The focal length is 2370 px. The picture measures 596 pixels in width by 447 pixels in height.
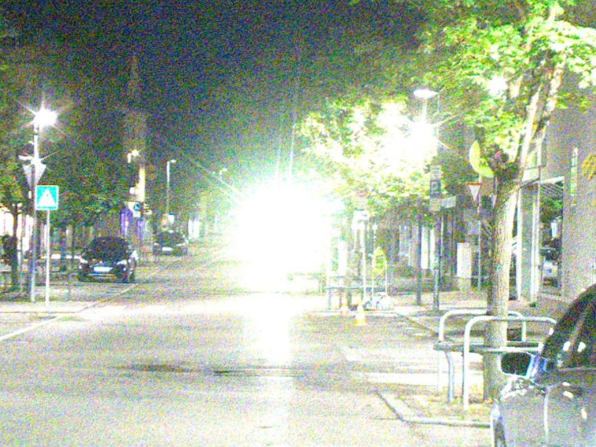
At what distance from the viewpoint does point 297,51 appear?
74.2 metres

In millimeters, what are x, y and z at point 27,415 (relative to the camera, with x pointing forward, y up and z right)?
(20791, -1684, -2388)

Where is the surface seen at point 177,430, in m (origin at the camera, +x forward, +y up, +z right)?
(19.27, -1.68, -0.99)

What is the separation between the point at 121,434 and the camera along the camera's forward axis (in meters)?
18.7

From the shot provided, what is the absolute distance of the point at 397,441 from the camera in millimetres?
18715

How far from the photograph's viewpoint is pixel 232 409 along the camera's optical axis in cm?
2193

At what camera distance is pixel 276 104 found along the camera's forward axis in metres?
73.9

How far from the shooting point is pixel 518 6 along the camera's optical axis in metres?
23.4

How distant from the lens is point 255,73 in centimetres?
7393

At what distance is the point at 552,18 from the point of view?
73.0ft

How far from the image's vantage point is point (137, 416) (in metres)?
20.9

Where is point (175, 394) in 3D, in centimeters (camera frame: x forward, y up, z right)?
(2405, -173, -124)
